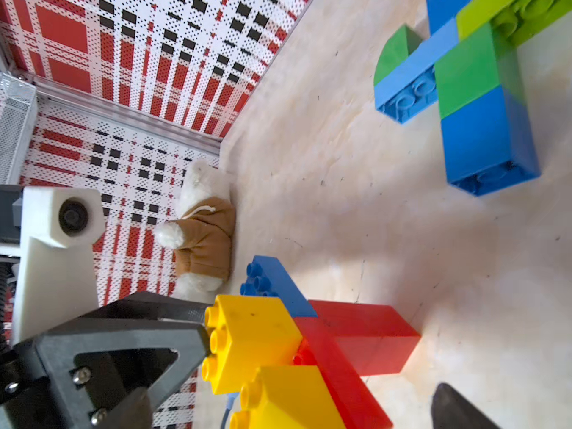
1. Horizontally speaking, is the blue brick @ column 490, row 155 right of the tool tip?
yes
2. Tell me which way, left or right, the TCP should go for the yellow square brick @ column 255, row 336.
left
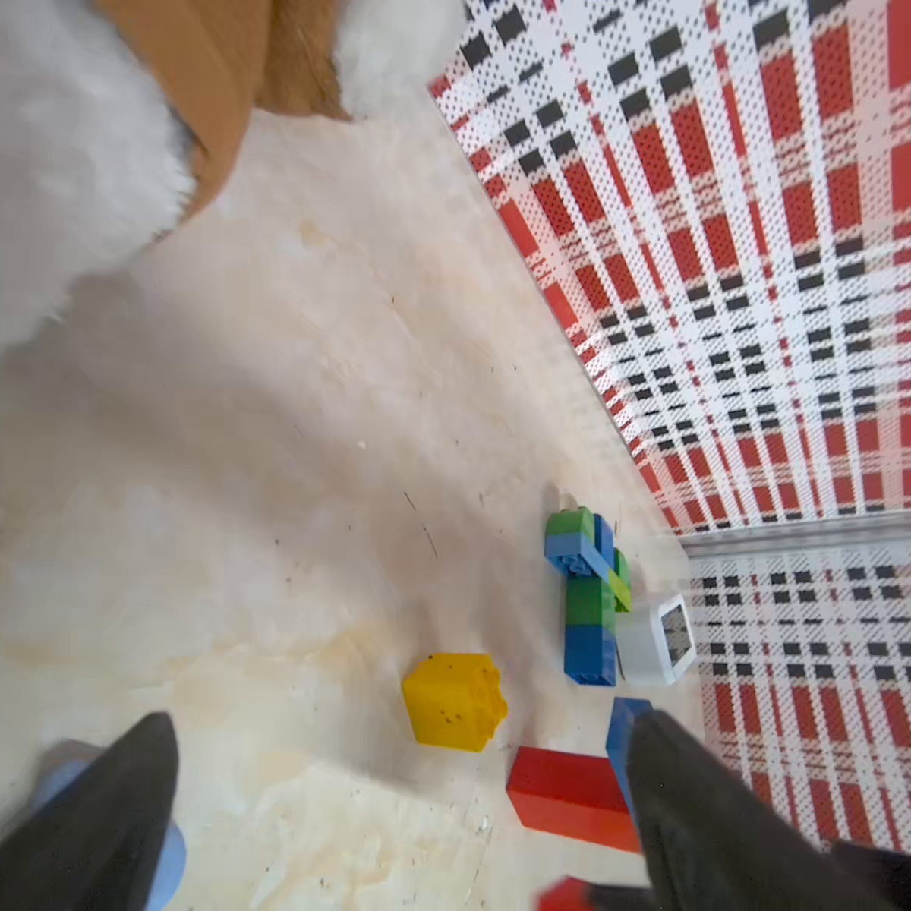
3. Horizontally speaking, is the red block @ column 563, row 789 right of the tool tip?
yes
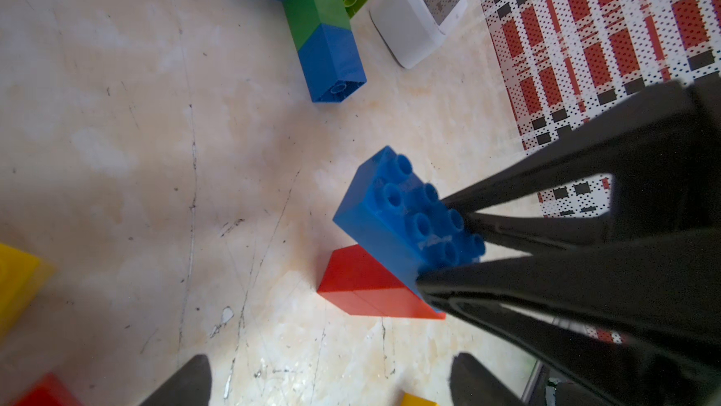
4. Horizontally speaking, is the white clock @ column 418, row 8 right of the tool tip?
yes
